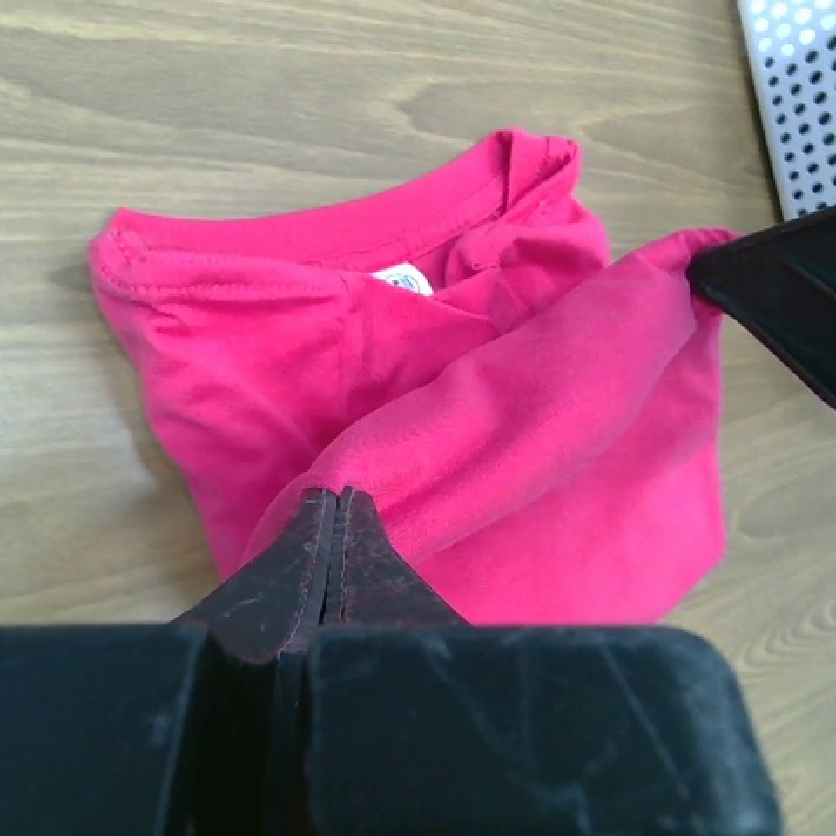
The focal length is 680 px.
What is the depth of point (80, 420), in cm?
20.9
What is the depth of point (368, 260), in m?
0.25
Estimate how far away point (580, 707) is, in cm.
3.1
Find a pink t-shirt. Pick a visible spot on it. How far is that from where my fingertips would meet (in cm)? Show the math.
Where the fingertips would meet: pixel (340, 502), depth ≈ 14.9 cm
Pink t-shirt: pixel (514, 387), depth ≈ 18.9 cm
Ahead = object depth − fingertip depth = 18.9 − 14.9 = 4.0 cm
Right of the fingertips ≈ 4.7 cm
Down from the fingertips ≈ -2.7 cm
Distance = √(ahead² + right² + down²) = √(4.0² + 4.7² + (-2.7)²) = 6.7 cm
